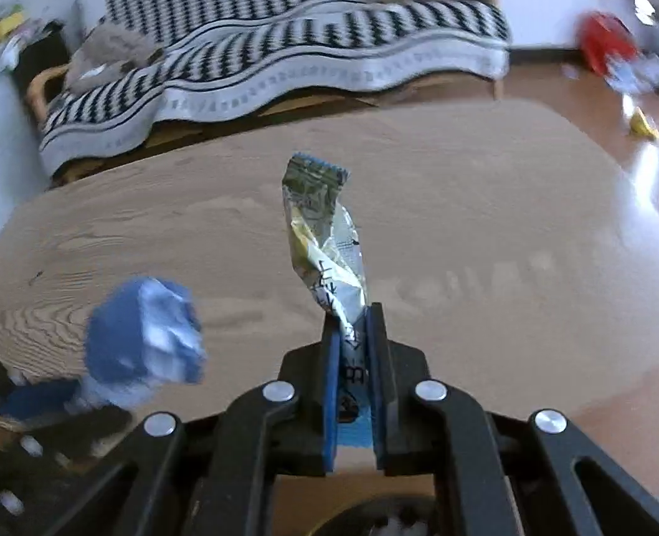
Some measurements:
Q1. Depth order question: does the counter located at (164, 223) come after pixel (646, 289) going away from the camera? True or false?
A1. True

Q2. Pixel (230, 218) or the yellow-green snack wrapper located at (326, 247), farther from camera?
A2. pixel (230, 218)

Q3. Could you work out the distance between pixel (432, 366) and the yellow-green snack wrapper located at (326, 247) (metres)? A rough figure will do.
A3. 0.22

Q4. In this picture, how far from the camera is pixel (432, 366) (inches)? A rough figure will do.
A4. 12

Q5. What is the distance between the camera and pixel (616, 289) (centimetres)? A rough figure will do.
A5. 29

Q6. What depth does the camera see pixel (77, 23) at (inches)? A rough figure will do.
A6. 52

